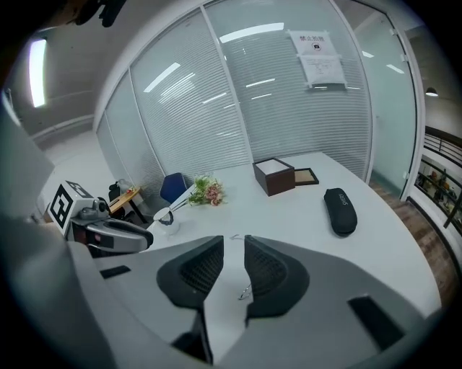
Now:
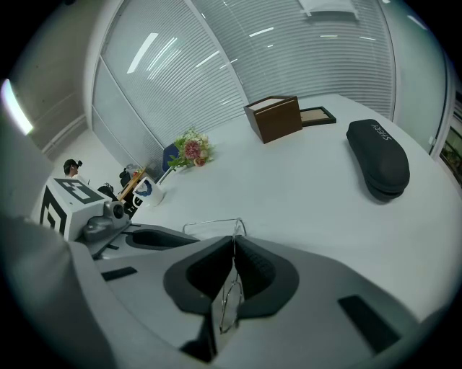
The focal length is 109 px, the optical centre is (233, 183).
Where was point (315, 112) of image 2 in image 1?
[305, 173]
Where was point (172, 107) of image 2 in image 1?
[184, 141]
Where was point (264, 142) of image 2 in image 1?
[268, 195]
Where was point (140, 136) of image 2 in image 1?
[144, 156]
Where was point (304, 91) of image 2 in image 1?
[296, 149]
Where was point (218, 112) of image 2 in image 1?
[225, 155]
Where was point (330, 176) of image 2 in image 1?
[311, 223]
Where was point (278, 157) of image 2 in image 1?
[279, 209]
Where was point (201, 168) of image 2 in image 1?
[215, 207]
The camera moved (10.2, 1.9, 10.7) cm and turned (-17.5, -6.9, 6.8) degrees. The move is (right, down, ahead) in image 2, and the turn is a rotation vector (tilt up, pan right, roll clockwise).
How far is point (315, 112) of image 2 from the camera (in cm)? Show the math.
Same point in image 1: (305, 173)
Lens distortion: too large to triangulate
Depth ≈ 29.5 cm
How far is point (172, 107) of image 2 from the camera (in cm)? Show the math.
Same point in image 1: (184, 141)
Lens distortion: too large to triangulate
Depth ≈ 76.2 cm
